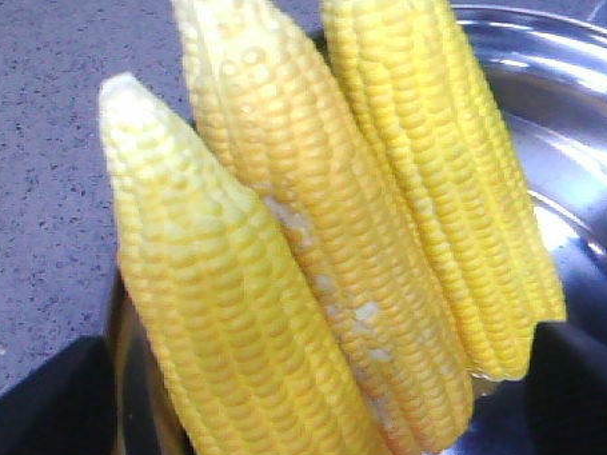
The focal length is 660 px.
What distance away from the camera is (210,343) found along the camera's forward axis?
15.9cm

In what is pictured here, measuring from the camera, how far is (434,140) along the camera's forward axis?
7.89 inches

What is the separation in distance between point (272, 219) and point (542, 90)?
0.435ft

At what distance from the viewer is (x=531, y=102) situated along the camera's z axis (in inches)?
9.80

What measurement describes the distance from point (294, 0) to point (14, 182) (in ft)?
0.62

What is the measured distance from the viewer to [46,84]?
1.199 feet

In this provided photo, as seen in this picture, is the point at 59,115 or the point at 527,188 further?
the point at 59,115

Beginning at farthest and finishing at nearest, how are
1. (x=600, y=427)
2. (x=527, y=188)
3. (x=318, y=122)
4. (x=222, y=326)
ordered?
(x=527, y=188) → (x=318, y=122) → (x=222, y=326) → (x=600, y=427)

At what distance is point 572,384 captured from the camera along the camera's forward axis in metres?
0.10

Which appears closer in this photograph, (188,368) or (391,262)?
(188,368)

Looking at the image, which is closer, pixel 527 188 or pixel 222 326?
pixel 222 326

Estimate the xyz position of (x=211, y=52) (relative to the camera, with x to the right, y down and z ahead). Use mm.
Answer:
(-24, -46, 172)

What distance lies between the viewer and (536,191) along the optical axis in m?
0.28

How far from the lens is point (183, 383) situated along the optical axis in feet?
0.55

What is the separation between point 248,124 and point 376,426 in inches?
4.27

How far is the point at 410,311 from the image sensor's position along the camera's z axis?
0.20m

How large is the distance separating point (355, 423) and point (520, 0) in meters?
0.33

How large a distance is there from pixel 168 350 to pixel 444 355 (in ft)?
0.31

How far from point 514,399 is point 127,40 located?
10.99 inches

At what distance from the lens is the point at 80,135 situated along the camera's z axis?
1.164ft

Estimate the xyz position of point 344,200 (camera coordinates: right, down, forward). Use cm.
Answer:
(1.2, -0.7, 18.6)

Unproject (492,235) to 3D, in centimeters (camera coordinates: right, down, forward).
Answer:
(6.2, 0.3, 21.5)

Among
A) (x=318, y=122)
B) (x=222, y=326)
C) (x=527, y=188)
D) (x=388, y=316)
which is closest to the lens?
(x=222, y=326)
